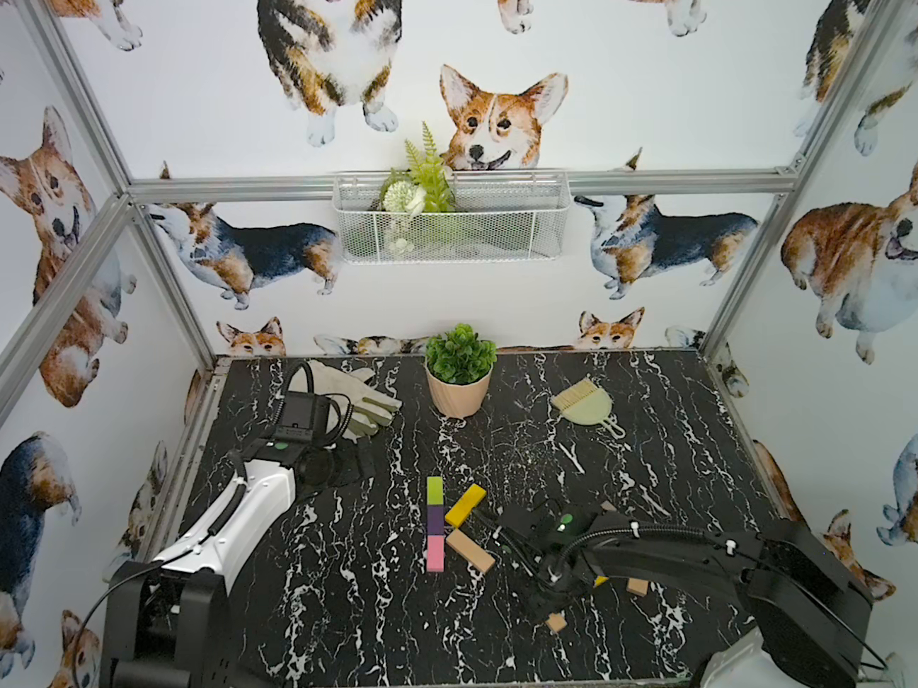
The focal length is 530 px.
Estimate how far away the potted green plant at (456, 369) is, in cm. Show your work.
Physical span ≈ 19.3 cm
Edge pixels: (445, 415), (467, 323)
Span in pixels = √((467 - 445)² + (415 - 323)²) = 95 px
Depth = focal length · physical span / span in pixels = 530 · 19.3 / 95 = 107.7 cm
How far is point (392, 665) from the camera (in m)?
0.81
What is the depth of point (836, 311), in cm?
90.1
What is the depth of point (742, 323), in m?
1.18
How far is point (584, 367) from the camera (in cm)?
122.1
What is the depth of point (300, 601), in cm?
88.0
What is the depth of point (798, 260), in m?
0.98
